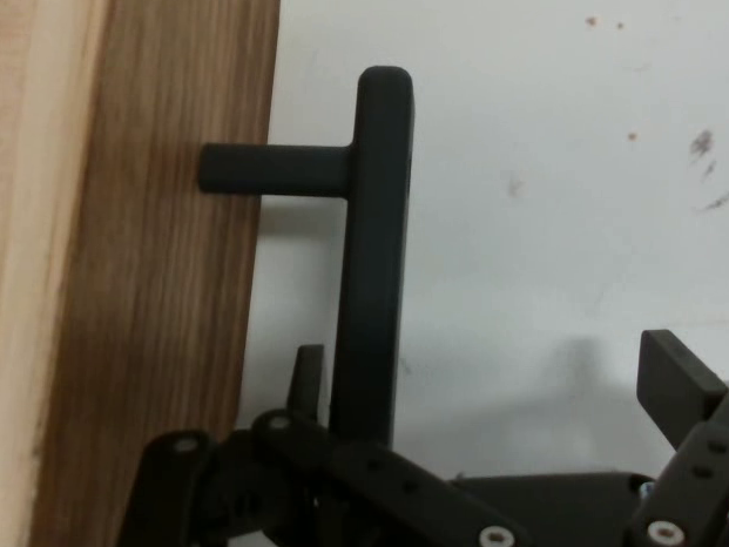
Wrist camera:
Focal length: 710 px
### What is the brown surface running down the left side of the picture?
It is a piece of wood with visible grain.

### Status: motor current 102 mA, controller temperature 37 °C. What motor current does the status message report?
102 mA

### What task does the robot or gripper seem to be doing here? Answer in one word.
Grasping

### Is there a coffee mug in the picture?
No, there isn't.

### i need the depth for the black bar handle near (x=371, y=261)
roughly 17.3 cm

